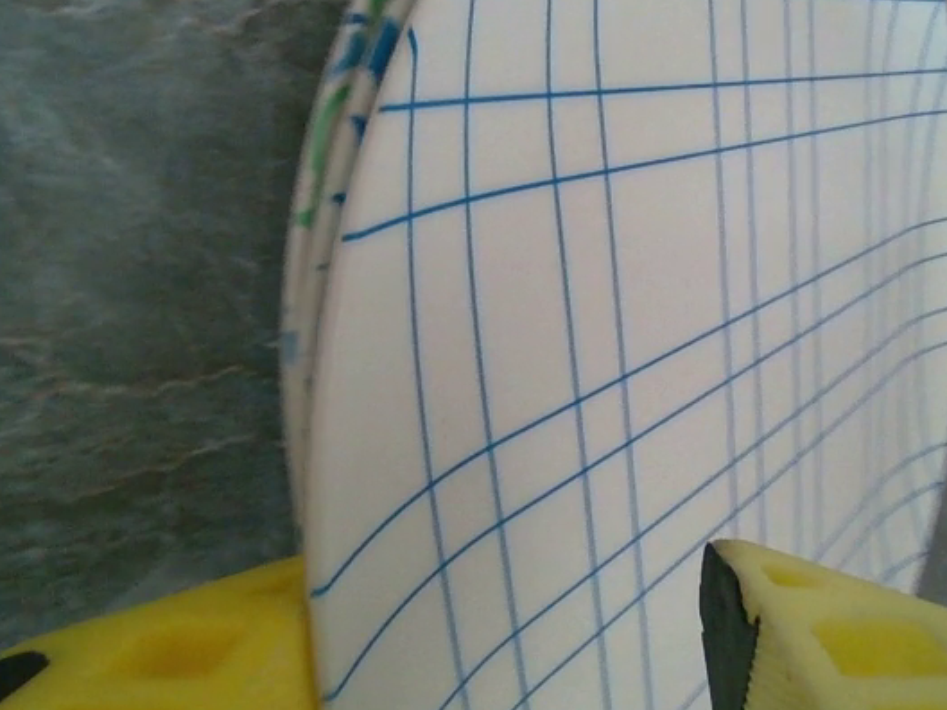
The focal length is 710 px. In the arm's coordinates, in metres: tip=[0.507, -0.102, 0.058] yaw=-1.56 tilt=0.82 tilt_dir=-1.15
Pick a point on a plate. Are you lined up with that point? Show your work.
Plate: at (646, 303)
Going straight down, the gripper lands at: (411, 516)
Offset right in the picture ≈ 0.061 m
Offset up in the picture ≈ 0.028 m
Picture right, in the arm's axes = (cos(yaw), sin(yaw)) = (cos(-1.56), sin(-1.56)) = (0.011, -1.000)
Picture up, in the arm's axes = (-sin(yaw), cos(yaw)) = (1.000, 0.011)
Move = offset right × picture right + offset up × picture up = 0.061 × (0.011, -1.000) + 0.028 × (1.000, 0.011) = (0.029, -0.061) m
Goal = tip + move = (0.507, -0.102) + (0.029, -0.061) = (0.536, -0.163) m
Length of the move = √(0.029² + (-0.061)²) = 0.068 m
Lined up (within 0.02 m)? 0.068 ≥ 0.02, so no
